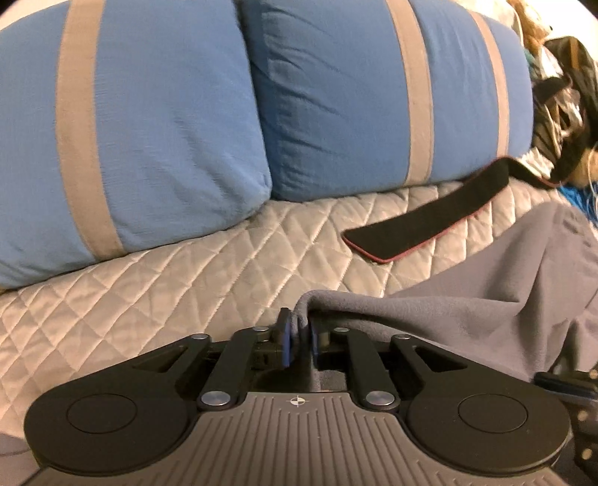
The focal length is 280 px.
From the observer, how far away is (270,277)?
0.245 meters

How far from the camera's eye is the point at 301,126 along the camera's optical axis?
280 mm

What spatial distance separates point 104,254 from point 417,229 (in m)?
0.354

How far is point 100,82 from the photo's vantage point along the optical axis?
0.174 meters

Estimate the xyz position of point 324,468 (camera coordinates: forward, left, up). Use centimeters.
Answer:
(4.0, -0.5, -4.1)

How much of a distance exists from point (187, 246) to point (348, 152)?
208 mm

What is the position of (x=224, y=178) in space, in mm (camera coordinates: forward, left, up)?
(261, 71, 73)

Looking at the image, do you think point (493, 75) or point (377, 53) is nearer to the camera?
point (377, 53)

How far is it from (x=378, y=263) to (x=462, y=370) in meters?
0.206

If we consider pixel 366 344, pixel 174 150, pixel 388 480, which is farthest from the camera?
pixel 174 150

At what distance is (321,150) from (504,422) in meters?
0.296

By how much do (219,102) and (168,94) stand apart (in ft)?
0.175

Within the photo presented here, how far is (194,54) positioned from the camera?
0.212m

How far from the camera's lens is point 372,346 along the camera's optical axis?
89 millimetres

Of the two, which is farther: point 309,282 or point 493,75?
point 493,75

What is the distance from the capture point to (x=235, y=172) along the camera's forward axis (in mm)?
265

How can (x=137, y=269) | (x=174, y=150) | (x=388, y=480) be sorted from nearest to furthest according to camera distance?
1. (x=388, y=480)
2. (x=174, y=150)
3. (x=137, y=269)

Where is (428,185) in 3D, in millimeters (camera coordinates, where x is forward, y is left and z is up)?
(376, -196, 99)

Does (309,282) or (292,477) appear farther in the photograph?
(309,282)

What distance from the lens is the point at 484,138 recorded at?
1.146ft

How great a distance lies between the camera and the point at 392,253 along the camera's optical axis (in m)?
0.271

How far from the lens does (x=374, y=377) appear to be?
0.068 m

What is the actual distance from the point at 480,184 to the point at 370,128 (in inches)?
7.85
